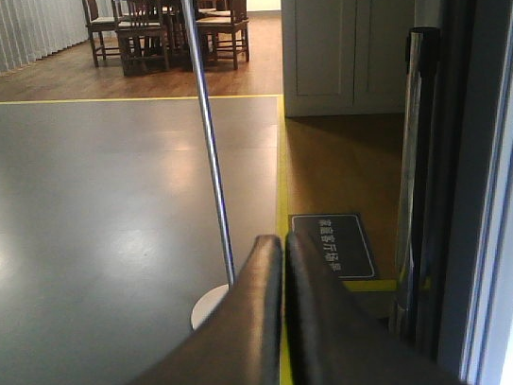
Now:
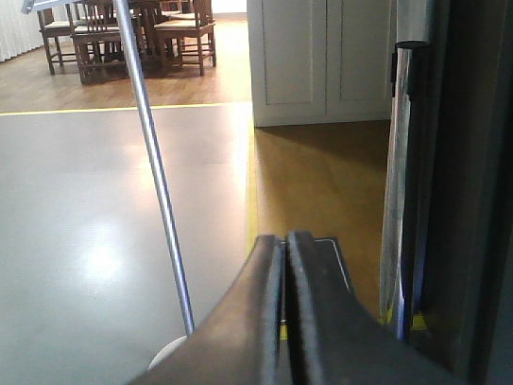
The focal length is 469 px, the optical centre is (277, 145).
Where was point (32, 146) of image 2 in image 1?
[82, 129]
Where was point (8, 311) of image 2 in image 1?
[72, 262]
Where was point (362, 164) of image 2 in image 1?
[385, 151]
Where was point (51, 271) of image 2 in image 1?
[106, 232]
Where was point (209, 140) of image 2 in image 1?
[242, 128]
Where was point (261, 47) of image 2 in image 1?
[293, 42]
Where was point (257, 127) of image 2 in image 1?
[287, 116]
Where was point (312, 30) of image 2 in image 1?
[341, 26]
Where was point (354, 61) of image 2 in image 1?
[381, 55]
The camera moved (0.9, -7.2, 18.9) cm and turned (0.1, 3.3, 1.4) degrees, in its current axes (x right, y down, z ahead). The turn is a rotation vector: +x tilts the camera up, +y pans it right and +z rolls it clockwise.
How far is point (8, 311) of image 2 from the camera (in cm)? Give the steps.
Same point in image 1: (72, 262)
Lens distortion: small
With the camera's turn undone = (72, 262) rotated by (-0.1, -3.3, -1.4) degrees = (42, 272)
Disparity in y = 272 − 311 = -39 px
Pixels from centre = 272 − 145 = 127 px
Depth = (focal length × move down − pixels from centre × move ahead) / disparity = (469 × (-7.2) − 127 × 18.9) / (-39) = (-3376.8 − 2400.3) / (-39) = -5777.1 / (-39) = 148.1 cm
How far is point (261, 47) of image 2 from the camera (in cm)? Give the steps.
Same point in image 1: (293, 42)
Lens distortion: small
With the camera's turn undone = (293, 42) rotated by (-0.1, -3.3, -1.4) degrees = (263, 43)
Disparity in y = 43 − 47 = -4 px, too small to triangulate
Depth ≈ 287.1 cm
